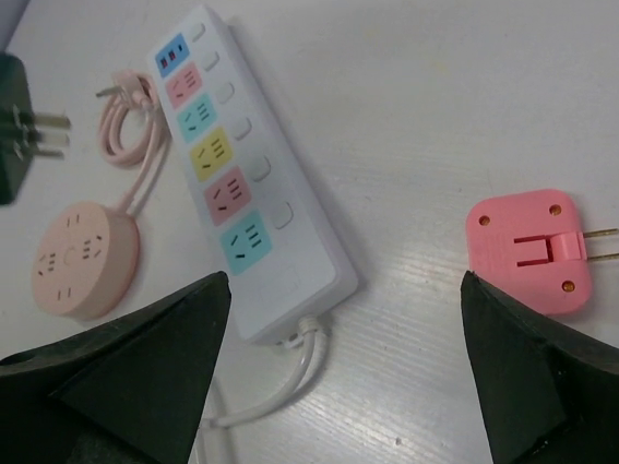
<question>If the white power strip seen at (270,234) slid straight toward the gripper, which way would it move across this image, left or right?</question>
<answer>Right</answer>
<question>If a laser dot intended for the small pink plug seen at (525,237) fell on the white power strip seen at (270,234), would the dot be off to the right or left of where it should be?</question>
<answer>Left</answer>
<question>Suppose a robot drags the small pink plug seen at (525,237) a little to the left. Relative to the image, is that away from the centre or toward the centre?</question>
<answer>Toward the centre</answer>
